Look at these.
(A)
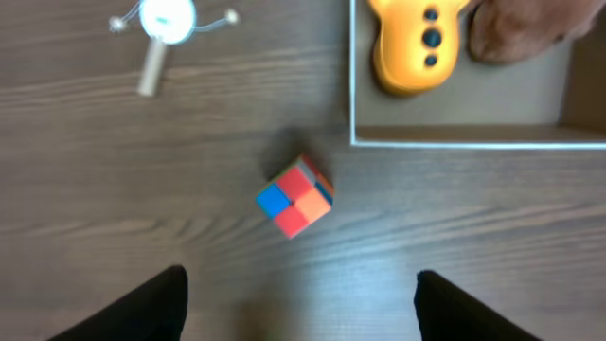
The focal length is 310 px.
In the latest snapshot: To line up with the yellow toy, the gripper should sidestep right.
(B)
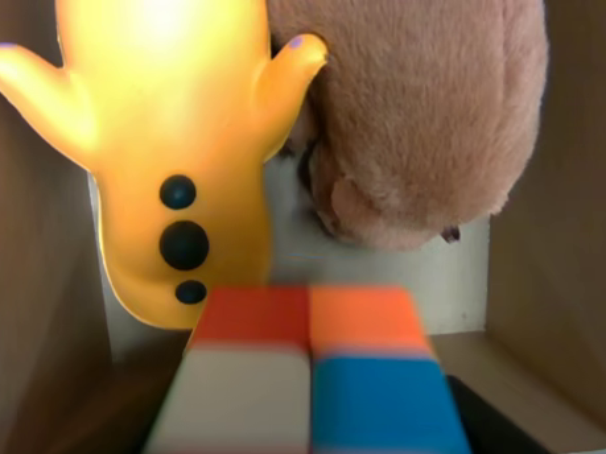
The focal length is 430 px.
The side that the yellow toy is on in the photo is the left.
